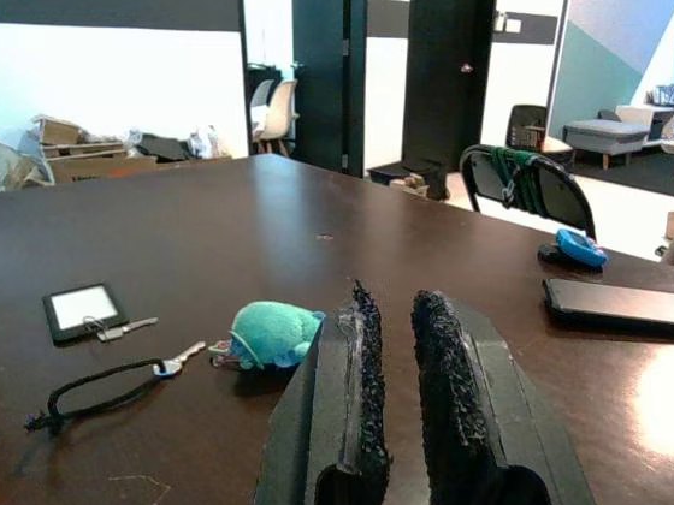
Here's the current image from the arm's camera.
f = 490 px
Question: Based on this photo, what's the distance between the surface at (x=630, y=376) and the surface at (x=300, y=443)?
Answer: 0.393 meters

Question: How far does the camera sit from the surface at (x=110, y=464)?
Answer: 0.306 meters

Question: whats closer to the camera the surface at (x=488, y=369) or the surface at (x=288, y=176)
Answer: the surface at (x=488, y=369)

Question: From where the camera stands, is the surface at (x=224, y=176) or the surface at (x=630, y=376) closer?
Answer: the surface at (x=630, y=376)

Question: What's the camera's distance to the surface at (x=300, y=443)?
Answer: 0.071 meters

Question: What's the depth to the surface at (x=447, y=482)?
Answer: 0.074 meters

